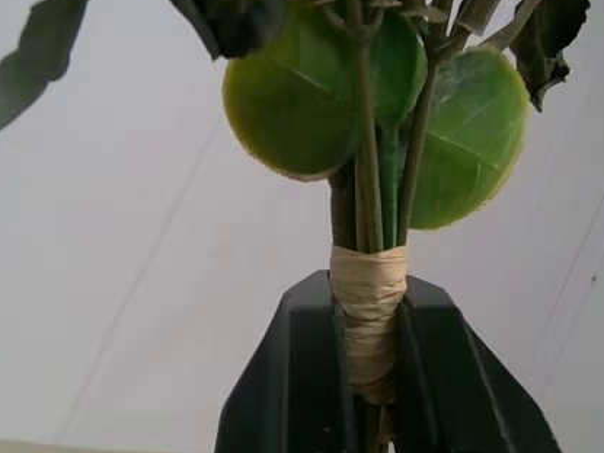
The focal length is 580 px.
Input: i need the depth for pixel (424, 312)
Give it in cm.
Output: 8.3
Input: Estimate, in the real 3D scene, the distance from pixel (157, 274) to pixel (424, 312). Give it in cm.
Output: 57.2
Input: For this image, is pixel (117, 255) less than 30 cm away from the camera? (Y/N)
Output: N
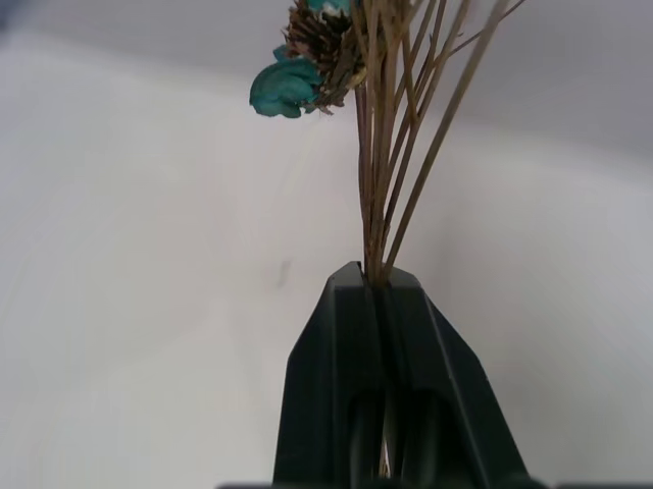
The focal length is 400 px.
Input: i need the depth for pixel (261, 293)
Give it in cm.
Output: 20.6
Input: Estimate, in the real 3D scene, the distance from pixel (301, 386) to pixel (417, 293). Give it in cm.
Output: 2.9
Input: For this image, is pixel (395, 302) less than 4 cm away from the camera? (Y/N)
Output: N
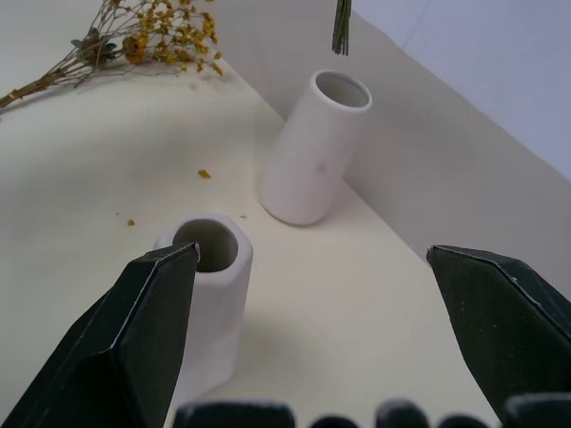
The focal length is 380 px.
Input: i need the depth for pixel (483, 260)
Give it in cm.
Output: 7.9
Input: Estimate, in the real 3D scene, the distance from pixel (483, 260) to pixel (293, 179). Give it in cm.
Output: 27.3
Input: For this image, is pixel (48, 99) less than 80 cm away from the camera? (Y/N)
Output: Y
